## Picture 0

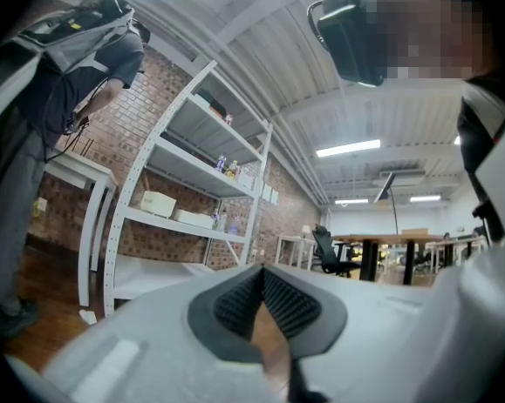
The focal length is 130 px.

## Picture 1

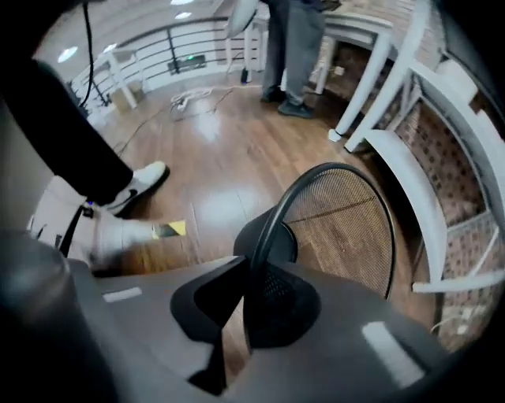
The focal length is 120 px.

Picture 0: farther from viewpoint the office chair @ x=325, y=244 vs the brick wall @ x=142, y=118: office chair
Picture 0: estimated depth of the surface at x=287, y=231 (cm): 283
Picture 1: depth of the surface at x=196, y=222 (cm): 39
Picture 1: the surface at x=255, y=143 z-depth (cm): 55
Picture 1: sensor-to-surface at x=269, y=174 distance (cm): 48
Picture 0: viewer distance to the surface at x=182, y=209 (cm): 126
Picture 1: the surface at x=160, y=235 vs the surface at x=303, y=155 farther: surface at x=303, y=155
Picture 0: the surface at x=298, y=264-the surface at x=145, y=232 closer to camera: surface at x=145, y=232
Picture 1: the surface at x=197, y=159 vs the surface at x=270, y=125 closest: surface at x=197, y=159
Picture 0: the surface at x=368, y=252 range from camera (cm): 73
